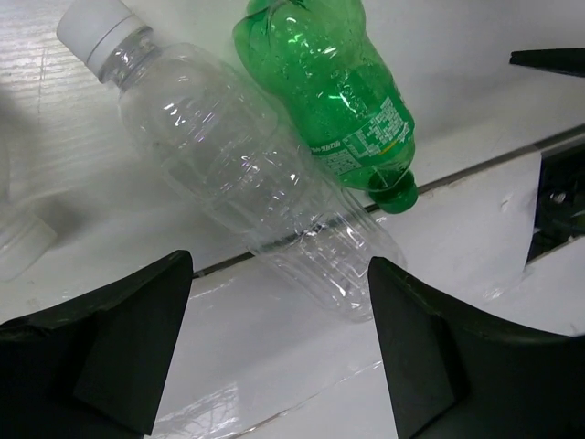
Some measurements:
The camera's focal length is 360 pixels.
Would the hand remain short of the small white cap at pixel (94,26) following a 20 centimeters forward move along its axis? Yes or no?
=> No.
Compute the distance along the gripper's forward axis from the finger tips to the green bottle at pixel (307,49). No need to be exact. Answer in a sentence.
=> In the gripper's forward direction, the gap from the tips to the green bottle measures 8 centimeters.
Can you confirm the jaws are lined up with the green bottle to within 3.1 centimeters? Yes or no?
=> No.
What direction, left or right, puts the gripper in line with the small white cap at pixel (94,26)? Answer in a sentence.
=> To center on the small white cap at pixel (94,26), the arm must translate left.
